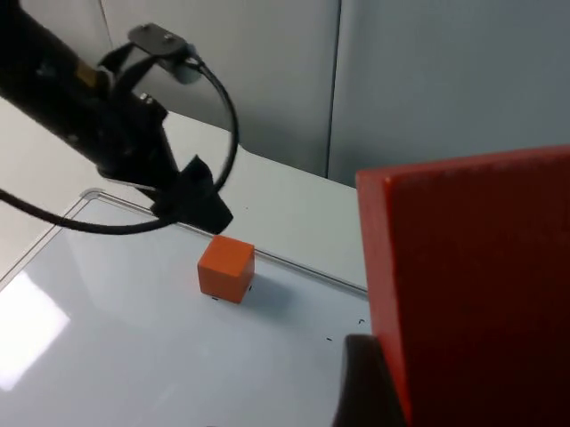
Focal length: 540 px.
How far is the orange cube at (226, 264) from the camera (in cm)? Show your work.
True size ≈ 7.1 cm
Edge pixels: (216, 298), (235, 239)
Size in pixels = √((235 - 216)² + (298 - 239)²) = 62 px
Depth = focal length × true size / size in pixels = 540 × 7.1 / 62 = 61.8 cm
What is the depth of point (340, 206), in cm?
72.9
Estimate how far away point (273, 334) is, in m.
0.59
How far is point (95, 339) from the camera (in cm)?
58.6
